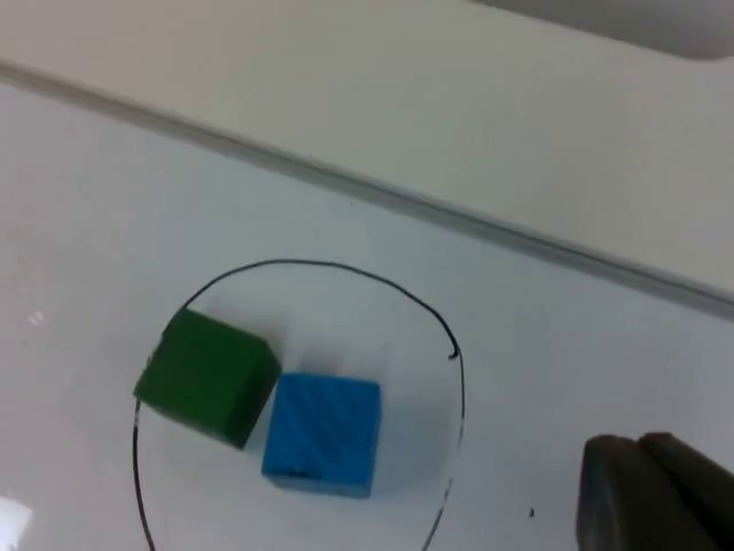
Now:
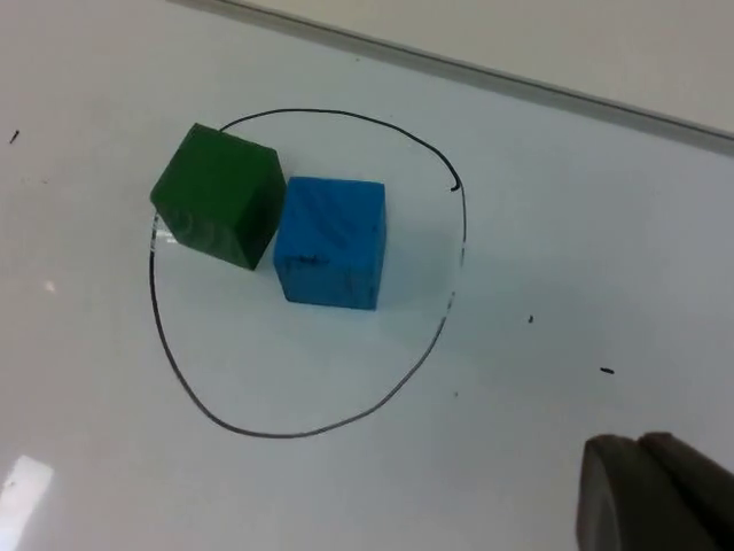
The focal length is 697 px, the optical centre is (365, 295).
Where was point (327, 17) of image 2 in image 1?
[320, 152]
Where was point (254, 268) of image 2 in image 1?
[241, 447]
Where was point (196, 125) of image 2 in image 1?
[183, 310]
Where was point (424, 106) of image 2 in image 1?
[421, 259]
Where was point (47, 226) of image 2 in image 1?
[27, 394]
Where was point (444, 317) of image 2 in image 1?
[441, 508]
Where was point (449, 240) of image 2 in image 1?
[446, 416]
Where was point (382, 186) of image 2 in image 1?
[377, 386]
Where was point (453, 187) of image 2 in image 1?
[451, 355]
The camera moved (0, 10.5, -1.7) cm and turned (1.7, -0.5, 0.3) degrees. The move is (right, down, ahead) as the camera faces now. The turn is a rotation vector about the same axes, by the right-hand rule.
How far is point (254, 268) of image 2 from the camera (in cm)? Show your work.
Same point in image 1: (241, 447)
Lens distortion: small
Without the rotation = (241, 447) rotated by (-1.7, 0.5, -0.3) degrees = (247, 469)
Shift in y = 469 − 268 = 201 px
Pixels from centre = 469 − 295 = 174 px
Depth = (focal length × move down − pixels from centre × move ahead) ÷ shift = (697 × 10.5 − 174 × (-1.7)) ÷ 201 = (7318.5 − (-295.8)) ÷ 201 = 7614.3 ÷ 201 = 37.9 cm
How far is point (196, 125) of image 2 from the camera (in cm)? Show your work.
Same point in image 1: (183, 310)
Lens distortion: small
Without the rotation = (183, 310) rotated by (-1.7, 0.5, -0.3) degrees = (189, 332)
Shift in y = 332 − 125 = 207 px
Pixels from centre = 332 − 295 = 37 px
Depth = (focal length × move down − pixels from centre × move ahead) ÷ shift = (697 × 10.5 − 37 × (-1.7)) ÷ 207 = (7318.5 − (-62.9)) ÷ 207 = 7381.4 ÷ 207 = 35.7 cm
